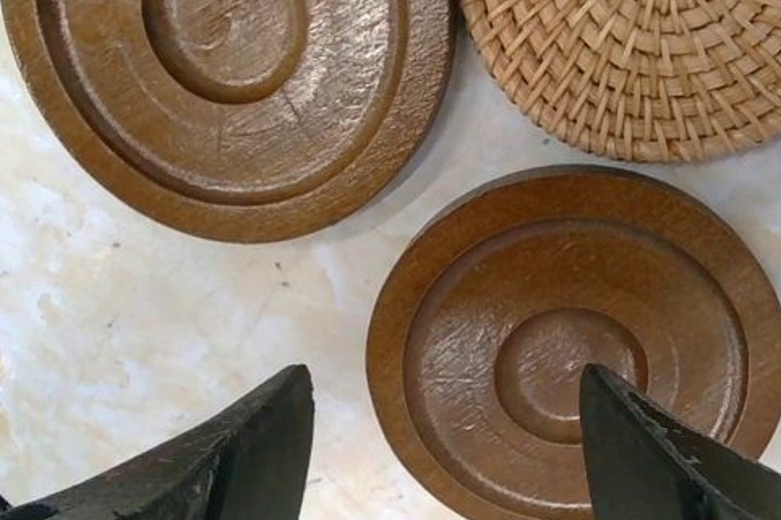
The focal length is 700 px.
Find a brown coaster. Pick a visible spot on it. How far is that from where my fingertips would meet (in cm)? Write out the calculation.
Where the fingertips would meet: at (445, 383), depth ≈ 14.9 cm
Brown coaster: at (226, 55), depth ≈ 16.9 cm
Ahead = object depth - fingertip depth = 16.9 - 14.9 = 2.0 cm
Right of the fingertips ≈ -5.4 cm
Down from the fingertips ≈ -7.6 cm
Distance = √(ahead² + right² + down²) = √(2.0² + (-5.4)² + (-7.6)²) = 9.5 cm
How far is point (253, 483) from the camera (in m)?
0.103
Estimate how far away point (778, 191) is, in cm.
17.1
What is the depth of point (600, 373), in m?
0.137
